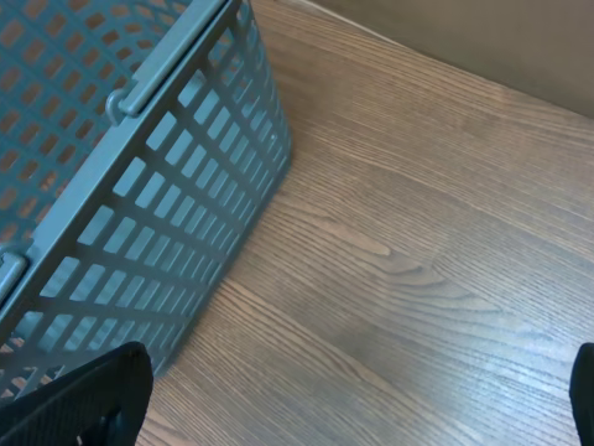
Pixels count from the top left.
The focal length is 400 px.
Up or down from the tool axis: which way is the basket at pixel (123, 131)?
Shift up.
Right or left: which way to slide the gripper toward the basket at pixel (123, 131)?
Left!
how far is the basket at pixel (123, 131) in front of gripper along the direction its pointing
Close to 14.9 centimeters.
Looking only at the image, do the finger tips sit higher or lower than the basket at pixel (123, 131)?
The finger tips are lower in the image.
